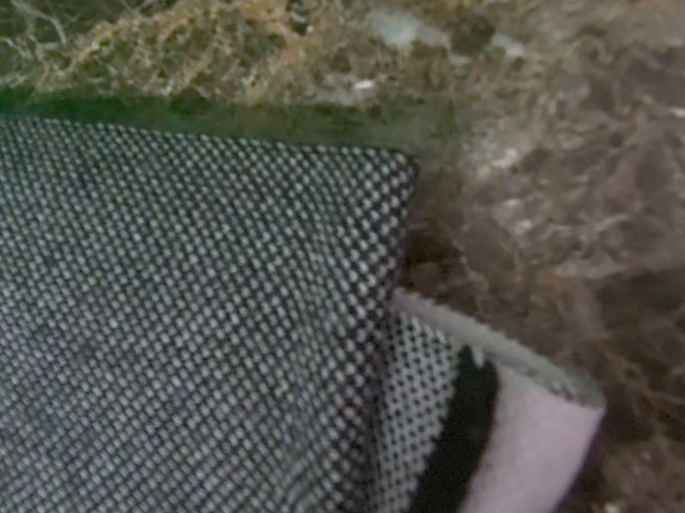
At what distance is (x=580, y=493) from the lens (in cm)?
9.6

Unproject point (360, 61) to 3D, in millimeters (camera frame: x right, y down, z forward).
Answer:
(4, -35, 113)

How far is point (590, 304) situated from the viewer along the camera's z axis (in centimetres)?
9.5

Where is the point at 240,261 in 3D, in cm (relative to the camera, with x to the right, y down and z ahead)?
(-1.6, 0.1, 10.1)

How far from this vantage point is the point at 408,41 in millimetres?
109

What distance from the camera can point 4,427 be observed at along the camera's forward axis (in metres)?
0.121

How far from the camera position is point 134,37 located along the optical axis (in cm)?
13.4

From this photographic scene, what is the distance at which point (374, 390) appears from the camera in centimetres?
9.1

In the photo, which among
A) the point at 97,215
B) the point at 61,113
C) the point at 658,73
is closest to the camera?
the point at 658,73

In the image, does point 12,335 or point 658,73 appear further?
point 12,335

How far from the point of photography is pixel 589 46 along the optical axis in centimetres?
9.6

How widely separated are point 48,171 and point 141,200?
2.3cm

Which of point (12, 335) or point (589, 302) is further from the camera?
point (12, 335)

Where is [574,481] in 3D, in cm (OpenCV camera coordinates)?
(3.8, 3.4, 9.6)

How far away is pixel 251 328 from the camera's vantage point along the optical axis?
100mm

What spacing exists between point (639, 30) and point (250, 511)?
96mm

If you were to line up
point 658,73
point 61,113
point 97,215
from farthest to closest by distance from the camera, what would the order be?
point 61,113 > point 97,215 > point 658,73

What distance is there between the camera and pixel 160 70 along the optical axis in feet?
0.430

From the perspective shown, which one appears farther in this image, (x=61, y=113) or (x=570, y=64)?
(x=61, y=113)

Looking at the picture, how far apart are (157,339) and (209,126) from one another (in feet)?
0.140

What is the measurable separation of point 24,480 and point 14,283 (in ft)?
0.112

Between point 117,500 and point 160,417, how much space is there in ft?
0.053

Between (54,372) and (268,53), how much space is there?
0.069 m
